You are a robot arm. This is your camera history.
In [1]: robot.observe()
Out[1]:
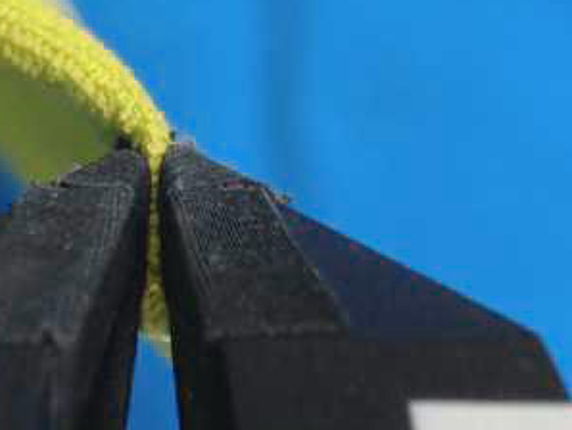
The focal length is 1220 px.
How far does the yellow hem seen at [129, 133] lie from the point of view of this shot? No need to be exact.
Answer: ~15 cm
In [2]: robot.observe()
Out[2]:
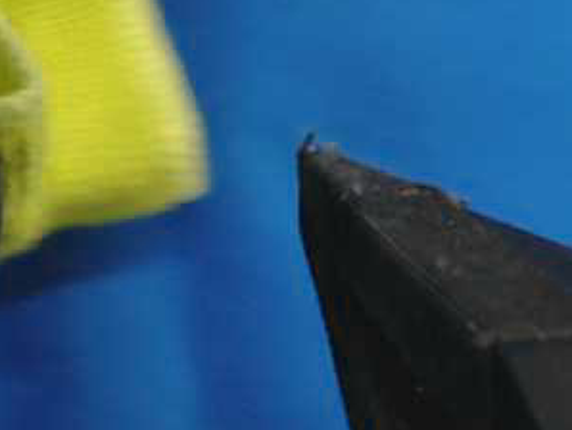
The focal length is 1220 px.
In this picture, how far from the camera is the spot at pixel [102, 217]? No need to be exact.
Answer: ~19 cm
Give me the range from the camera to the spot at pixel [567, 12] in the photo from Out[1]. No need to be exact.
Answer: ~37 cm
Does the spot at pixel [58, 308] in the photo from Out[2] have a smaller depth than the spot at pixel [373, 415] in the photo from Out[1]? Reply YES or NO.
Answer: NO
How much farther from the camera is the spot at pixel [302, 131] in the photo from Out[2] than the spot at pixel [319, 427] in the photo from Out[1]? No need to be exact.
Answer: 12 cm
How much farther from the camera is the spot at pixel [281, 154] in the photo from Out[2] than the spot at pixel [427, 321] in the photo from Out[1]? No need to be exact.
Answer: 11 cm
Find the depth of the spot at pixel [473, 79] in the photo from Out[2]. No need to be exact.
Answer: ~22 cm
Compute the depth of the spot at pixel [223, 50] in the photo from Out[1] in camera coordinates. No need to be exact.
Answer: ~34 cm
